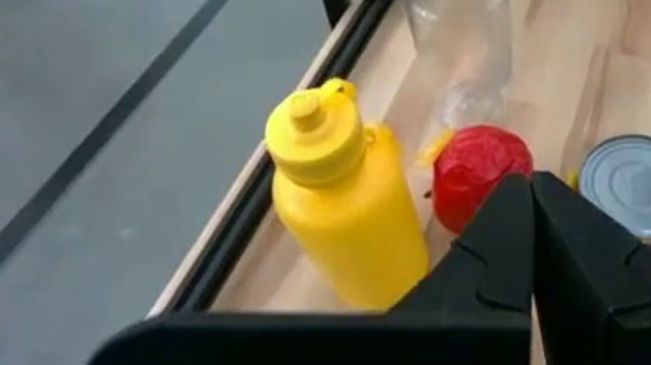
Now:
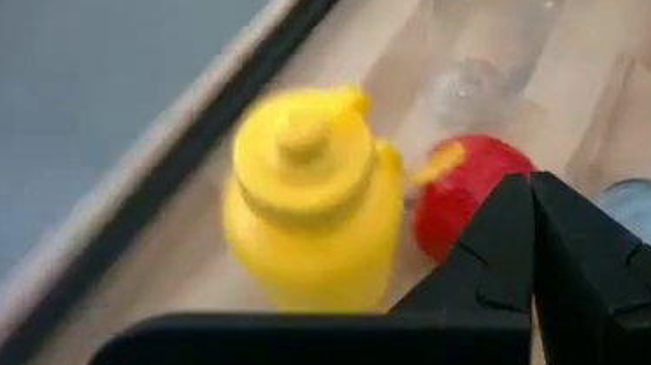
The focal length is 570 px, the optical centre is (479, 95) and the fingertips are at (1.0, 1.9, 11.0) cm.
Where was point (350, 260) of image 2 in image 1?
[366, 209]
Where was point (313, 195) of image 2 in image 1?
[318, 148]
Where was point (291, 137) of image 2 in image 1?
[296, 110]
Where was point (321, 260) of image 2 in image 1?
[345, 211]
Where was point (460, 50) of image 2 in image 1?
[456, 74]
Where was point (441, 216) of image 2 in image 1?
[448, 190]
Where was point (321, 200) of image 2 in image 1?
[324, 151]
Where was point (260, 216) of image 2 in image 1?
[290, 176]
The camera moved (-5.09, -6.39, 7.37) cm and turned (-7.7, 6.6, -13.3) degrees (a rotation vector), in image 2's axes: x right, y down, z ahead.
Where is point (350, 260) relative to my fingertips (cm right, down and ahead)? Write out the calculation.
Same point in image 1: (366, 209)
Lens distortion: small
Without the rotation = (366, 209) rotated by (7.7, -6.6, 13.3) degrees = (284, 97)
Shift in y = 97 - 260 = -163 px
Pixels from centre = 97 - 95 = 2 px
Depth = (focal length · move down - pixels from centre · move ahead) / shift = (570 · (-6.39) - 2 · 7.37) / (-163) = (-3642.3 - 14.74) / (-163) = -3657.04 / (-163) = 22.4 cm
Right of the camera = (x - centre x) · depth / focal length = (350 - 479) · 22.4 / 570 = -5.1 cm
Down from the camera = (y - centre y) · depth / focal length = (260 - 95) · 22.4 / 570 = 6.5 cm
Offset = (right, down, depth) - fingertips = (-5.1, 6.5, 22.4) - (1.0, 1.9, 11.0) = (-6.1, 4.6, 11.4) cm
Between the fingers? no
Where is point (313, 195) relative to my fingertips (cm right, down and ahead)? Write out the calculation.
Same point in image 1: (318, 148)
Lens distortion: small
Without the rotation = (318, 148) rotated by (7.7, -6.6, 13.3) degrees = (245, 25)
Shift in y = 25 - 195 = -170 px
Pixels from centre = 25 - 95 = -70 px
Depth = (focal length · move down - pixels from centre · move ahead) / shift = (570 · (-6.39) - (-70) · 7.37) / (-170) = (-3642.3 - (-515.9)) / (-170) = -3126.4 / (-170) = 18.4 cm
Right of the camera = (x - centre x) · depth / focal length = (313 - 479) · 18.4 / 570 = -5.4 cm
Down from the camera = (y - centre y) · depth / focal length = (195 - 95) · 18.4 / 570 = 3.2 cm
Offset = (right, down, depth) - fingertips = (-5.4, 3.2, 18.4) - (1.0, 1.9, 11.0) = (-6.4, 1.3, 7.4) cm
Between the fingers? no
